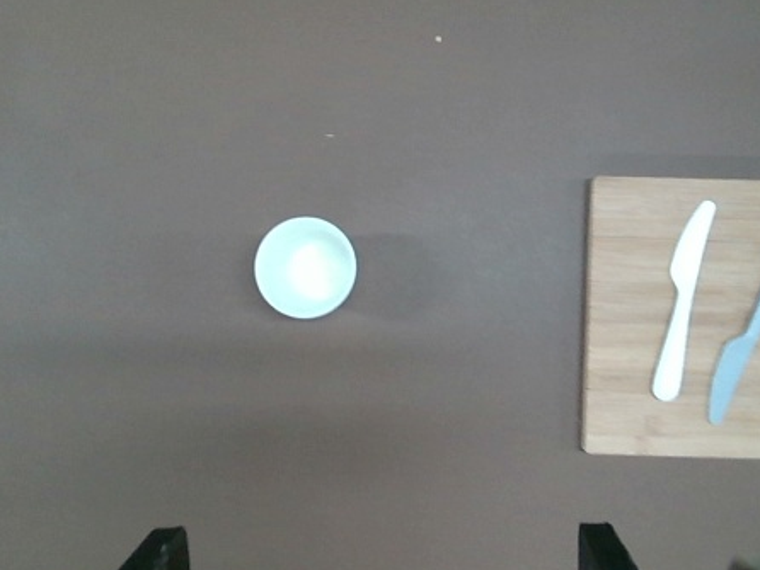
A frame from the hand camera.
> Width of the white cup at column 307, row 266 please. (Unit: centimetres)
Roughly 7.7 centimetres.
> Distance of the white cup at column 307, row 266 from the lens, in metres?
It's roughly 0.528 metres from the lens.
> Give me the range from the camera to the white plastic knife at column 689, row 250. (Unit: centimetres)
It's about 55.2 centimetres away.
